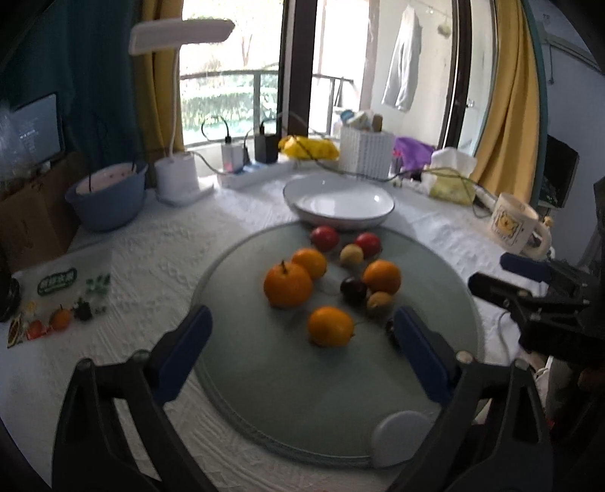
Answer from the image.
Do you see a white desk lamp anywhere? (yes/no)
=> yes
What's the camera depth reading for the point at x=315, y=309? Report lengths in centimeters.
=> 21.4 cm
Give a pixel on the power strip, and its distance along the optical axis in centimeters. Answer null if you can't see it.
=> x=246, y=176, 44.0 cm
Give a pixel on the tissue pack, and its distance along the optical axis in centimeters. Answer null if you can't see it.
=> x=452, y=182, 42.6 cm
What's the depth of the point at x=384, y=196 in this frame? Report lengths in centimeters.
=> 37.2 cm
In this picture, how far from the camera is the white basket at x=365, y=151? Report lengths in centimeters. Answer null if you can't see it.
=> 43.5 cm
